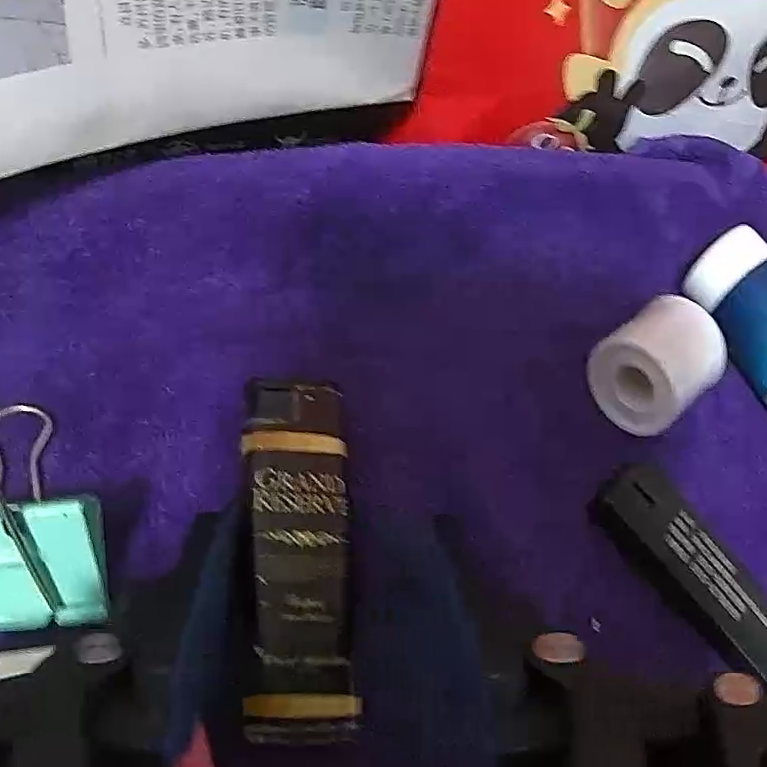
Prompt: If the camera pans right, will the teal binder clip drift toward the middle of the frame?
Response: no

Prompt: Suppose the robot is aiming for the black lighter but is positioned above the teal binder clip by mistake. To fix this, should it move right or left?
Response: right

